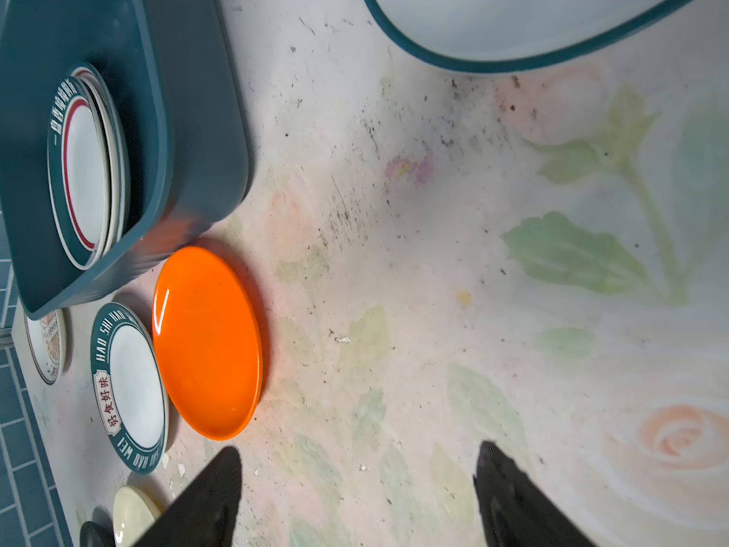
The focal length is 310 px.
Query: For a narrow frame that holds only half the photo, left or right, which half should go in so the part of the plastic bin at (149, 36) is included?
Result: Left
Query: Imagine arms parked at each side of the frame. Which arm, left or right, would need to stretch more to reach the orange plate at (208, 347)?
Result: Right
